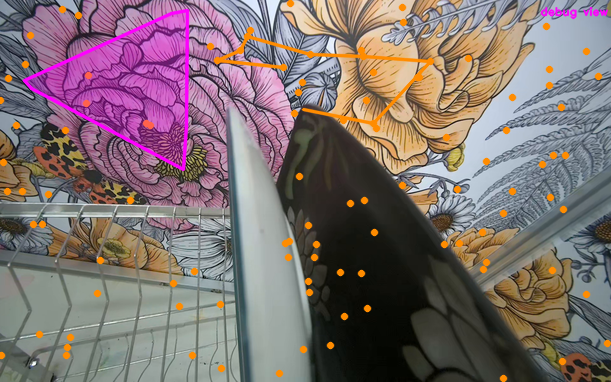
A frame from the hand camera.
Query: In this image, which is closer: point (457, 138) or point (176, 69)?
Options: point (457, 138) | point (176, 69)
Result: point (176, 69)
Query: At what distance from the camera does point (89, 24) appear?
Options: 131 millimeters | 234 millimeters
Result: 234 millimeters
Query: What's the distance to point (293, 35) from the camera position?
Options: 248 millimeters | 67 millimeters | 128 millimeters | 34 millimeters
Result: 248 millimeters
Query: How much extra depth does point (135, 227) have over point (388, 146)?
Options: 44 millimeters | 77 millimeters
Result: 77 millimeters
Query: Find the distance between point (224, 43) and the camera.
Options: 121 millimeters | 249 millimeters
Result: 249 millimeters
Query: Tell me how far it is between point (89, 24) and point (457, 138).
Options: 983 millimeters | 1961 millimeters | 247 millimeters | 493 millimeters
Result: 493 millimeters
